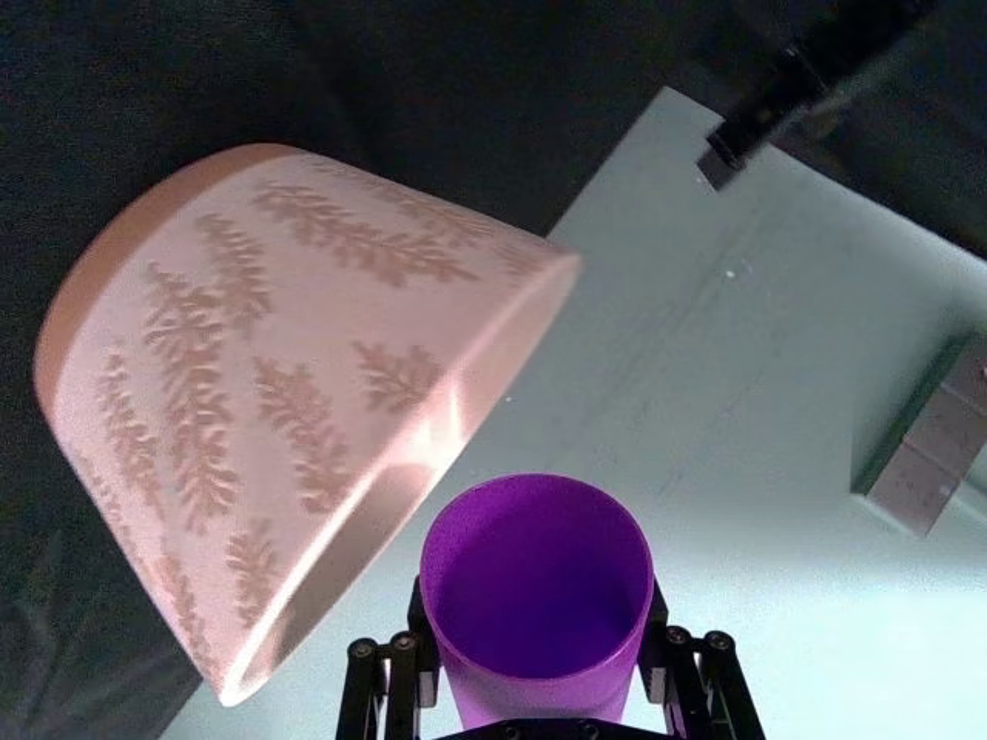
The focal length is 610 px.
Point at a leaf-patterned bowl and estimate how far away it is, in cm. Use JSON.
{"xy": [293, 386], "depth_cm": 10.3}
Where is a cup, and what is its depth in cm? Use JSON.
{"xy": [537, 594], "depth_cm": 16.5}
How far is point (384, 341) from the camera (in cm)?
10.4
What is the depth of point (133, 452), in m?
0.115
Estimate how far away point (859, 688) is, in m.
0.751
